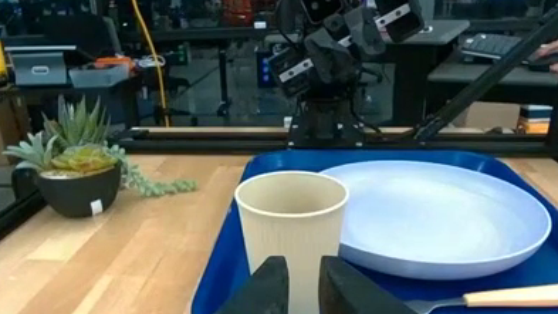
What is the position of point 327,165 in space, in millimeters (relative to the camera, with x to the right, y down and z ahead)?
(69, 13, 670)

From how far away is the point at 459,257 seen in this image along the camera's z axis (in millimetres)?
437

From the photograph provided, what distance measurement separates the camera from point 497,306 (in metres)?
0.36

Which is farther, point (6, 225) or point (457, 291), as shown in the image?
point (6, 225)

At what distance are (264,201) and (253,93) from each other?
11.936 feet

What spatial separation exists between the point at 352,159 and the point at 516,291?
1.068ft

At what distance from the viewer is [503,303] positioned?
1.194ft

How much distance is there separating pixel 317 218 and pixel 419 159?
0.40 meters

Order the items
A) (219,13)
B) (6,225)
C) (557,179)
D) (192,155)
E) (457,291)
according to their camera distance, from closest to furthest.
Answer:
(457,291) < (6,225) < (557,179) < (192,155) < (219,13)

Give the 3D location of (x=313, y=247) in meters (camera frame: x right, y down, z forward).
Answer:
(0.023, 0.063, 0.315)

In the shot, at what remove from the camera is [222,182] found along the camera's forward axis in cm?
65.2

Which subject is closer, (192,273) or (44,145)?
(192,273)

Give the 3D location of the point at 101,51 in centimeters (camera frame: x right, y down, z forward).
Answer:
(-105.2, -61.8, 272.6)

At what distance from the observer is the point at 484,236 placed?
0.47 metres

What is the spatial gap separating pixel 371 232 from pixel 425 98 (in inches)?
29.34

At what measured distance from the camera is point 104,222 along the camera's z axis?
53.5 centimetres

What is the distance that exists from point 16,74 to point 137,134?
60.98 inches

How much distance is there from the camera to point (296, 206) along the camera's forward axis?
362mm

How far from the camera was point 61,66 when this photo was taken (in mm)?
2016

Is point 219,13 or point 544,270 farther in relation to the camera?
point 219,13

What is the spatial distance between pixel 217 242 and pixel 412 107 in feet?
2.78

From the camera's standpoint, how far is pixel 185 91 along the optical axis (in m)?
3.96

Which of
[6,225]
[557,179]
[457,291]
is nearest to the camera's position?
[457,291]
